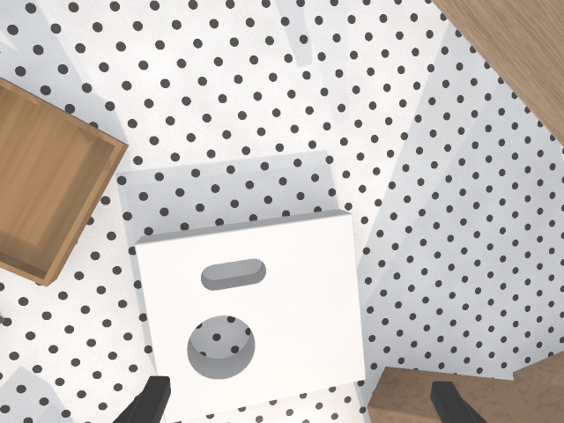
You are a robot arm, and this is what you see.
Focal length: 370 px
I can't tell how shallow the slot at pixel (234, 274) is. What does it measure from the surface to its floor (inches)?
0.6 in
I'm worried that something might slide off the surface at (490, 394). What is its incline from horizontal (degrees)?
90 deg
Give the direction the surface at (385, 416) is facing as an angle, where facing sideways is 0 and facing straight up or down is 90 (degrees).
46 deg
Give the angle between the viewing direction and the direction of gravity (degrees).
13 deg
